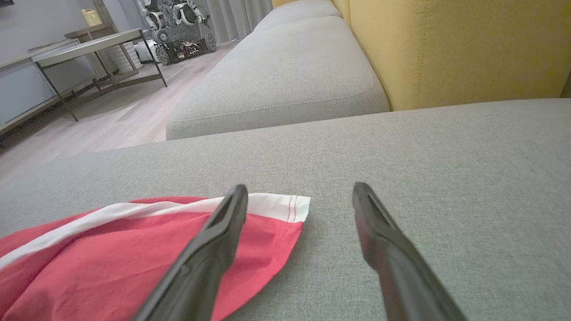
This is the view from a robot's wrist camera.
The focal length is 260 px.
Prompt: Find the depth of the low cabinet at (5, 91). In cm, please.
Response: The depth is 185.5 cm.

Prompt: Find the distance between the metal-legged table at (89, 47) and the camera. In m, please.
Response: Its depth is about 1.887 m.

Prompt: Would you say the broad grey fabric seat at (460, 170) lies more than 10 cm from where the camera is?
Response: yes

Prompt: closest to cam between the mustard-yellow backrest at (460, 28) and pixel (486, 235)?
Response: pixel (486, 235)

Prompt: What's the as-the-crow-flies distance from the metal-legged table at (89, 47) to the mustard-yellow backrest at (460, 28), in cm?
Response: It comes to 230.1 cm.

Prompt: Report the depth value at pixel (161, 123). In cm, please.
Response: About 159.9 cm from the camera.

